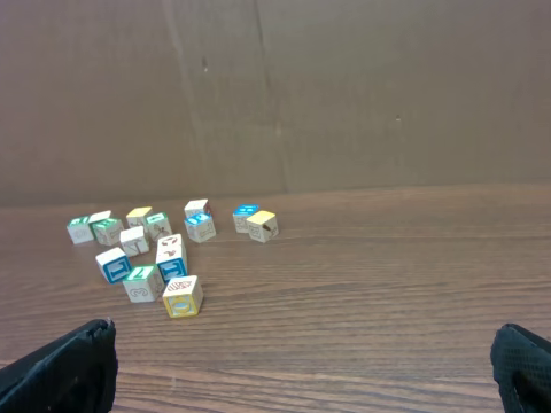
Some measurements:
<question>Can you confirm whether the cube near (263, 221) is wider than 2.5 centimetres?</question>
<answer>yes</answer>
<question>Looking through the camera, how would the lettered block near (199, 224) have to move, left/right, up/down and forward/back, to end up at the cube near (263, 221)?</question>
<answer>9 centimetres to the right / 0 centimetres up / 2 centimetres back</answer>
